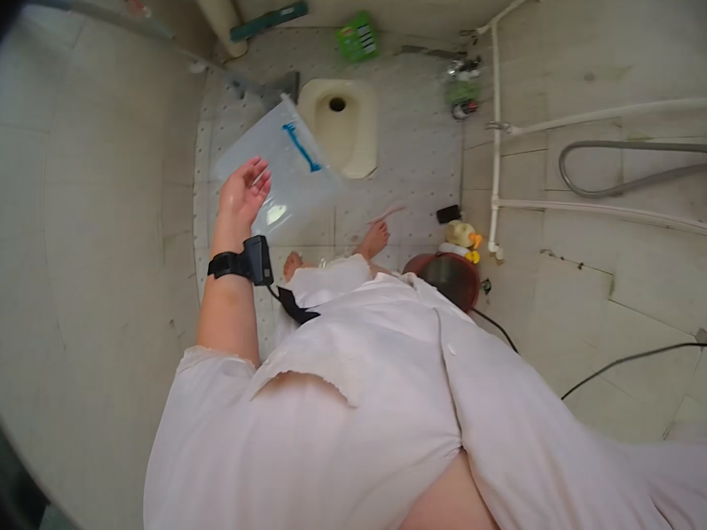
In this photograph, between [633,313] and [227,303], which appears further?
[633,313]

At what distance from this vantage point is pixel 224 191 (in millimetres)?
459

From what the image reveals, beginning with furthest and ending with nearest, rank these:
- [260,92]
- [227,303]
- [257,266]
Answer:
[260,92] > [257,266] > [227,303]

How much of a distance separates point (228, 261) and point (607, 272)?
81.4 cm

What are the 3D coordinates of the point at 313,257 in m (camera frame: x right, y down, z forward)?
(-0.186, -0.035, 1.392)

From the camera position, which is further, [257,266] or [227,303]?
[257,266]

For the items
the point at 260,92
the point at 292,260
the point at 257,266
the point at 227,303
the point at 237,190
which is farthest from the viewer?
the point at 292,260

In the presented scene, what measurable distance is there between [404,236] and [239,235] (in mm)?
1024

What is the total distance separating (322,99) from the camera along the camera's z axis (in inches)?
52.61

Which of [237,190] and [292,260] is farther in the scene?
[292,260]

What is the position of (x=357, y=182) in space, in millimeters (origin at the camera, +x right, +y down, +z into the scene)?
(13, -371, 1319)

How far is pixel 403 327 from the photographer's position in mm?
296

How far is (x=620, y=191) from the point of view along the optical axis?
1.606 feet

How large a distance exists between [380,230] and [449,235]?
1.045 feet

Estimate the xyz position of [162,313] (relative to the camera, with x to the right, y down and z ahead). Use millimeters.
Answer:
(-746, 181, 982)

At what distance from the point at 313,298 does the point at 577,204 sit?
718mm

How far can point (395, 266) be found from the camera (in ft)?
4.608

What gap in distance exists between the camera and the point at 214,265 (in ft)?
1.347

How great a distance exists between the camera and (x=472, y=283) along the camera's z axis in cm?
124.4

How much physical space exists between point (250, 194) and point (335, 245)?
0.836m

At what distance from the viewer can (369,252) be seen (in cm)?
137.3

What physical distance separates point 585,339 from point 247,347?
0.782m

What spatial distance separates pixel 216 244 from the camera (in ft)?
1.442
